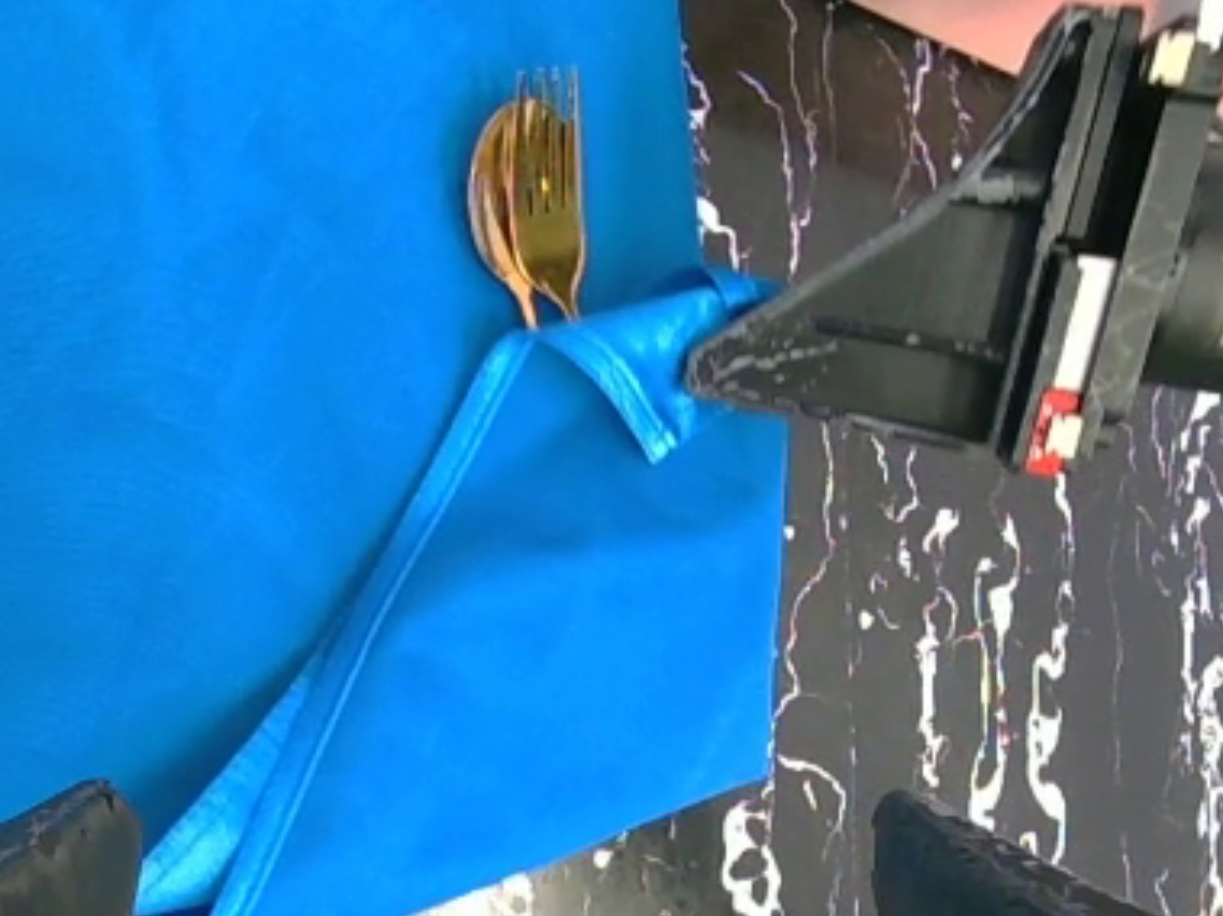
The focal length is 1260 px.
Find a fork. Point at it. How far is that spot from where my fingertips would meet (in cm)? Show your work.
Where the fingertips would meet: at (511, 814), depth ~ 14.9 cm
Fork: at (546, 217), depth ~ 34.2 cm
Forward = object depth - fingertip depth = 34.2 - 14.9 = 19.3 cm
Right of the fingertips ~ 0.7 cm
Down from the fingertips ~ -13.7 cm
Straight-line distance = sqrt(forward**2 + right**2 + down**2) = sqrt(19.3**2 + 0.7**2 + (-13.7)**2) = 23.7 cm
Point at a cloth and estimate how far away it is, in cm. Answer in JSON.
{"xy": [17, 404], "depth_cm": 27.3}
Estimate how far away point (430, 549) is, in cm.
32.5
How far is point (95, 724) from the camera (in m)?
0.28
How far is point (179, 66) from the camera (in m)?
0.29
